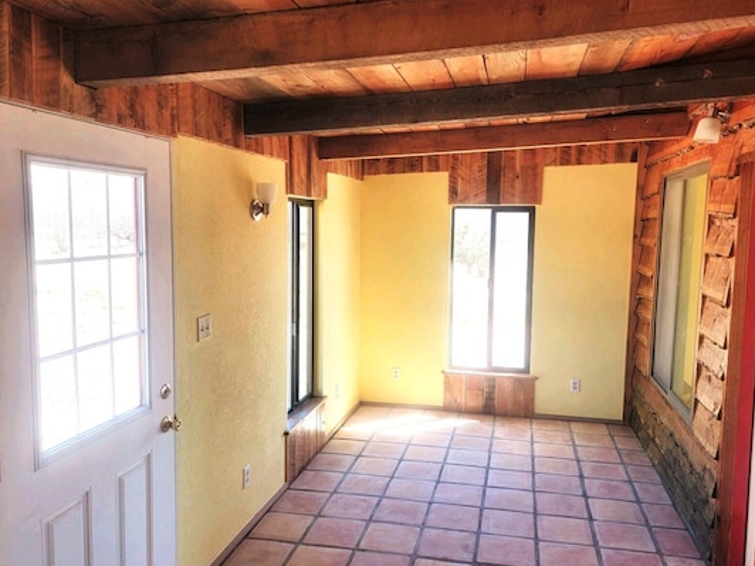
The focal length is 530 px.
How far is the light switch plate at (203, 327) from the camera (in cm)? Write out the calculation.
Edges: (203, 314), (203, 340)
True size ≈ 12.7 cm
Size in pixels = 340 - 314 = 26 px
Depth = focal length · true size / size in pixels = 530 · 12.7 / 26 = 258.9 cm
